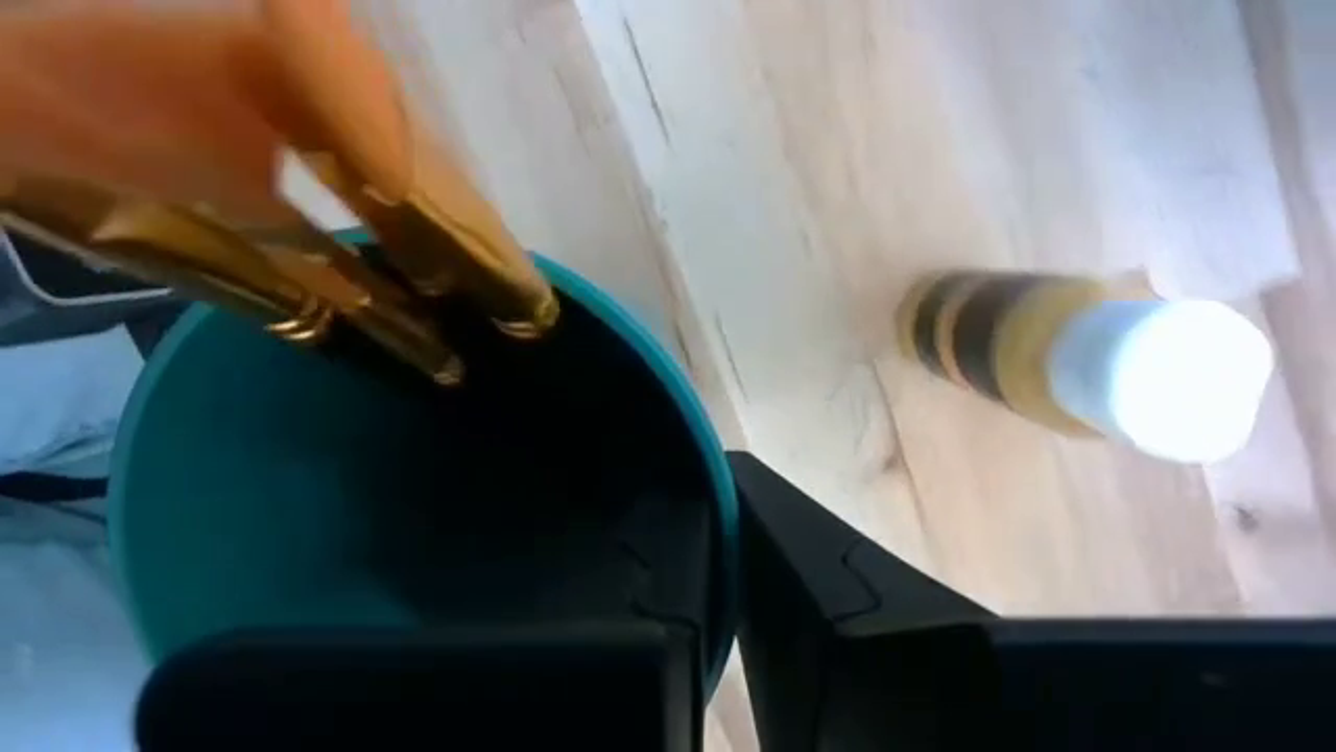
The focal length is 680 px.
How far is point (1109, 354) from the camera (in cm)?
11.5
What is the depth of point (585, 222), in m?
0.206
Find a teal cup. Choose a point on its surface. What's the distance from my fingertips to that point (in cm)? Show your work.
Where the fingertips would meet: at (730, 485), depth ~ 10.9 cm
Teal cup: at (345, 494), depth ~ 12.0 cm
Ahead = object depth - fingertip depth = 12.0 - 10.9 = 1.1 cm
Right of the fingertips ~ -6.7 cm
Down from the fingertips ~ 0.3 cm
Straight-line distance = sqrt(ahead**2 + right**2 + down**2) = sqrt(1.1**2 + (-6.7)**2 + 0.3**2) = 6.8 cm
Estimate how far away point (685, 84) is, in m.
0.199
